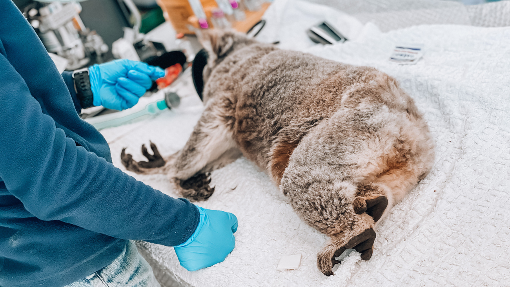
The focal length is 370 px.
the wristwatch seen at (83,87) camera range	72 centimeters
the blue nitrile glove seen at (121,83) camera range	73 centimeters
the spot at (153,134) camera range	94 centimeters
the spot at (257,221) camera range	64 centimeters
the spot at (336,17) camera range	109 centimeters
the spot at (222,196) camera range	72 centimeters
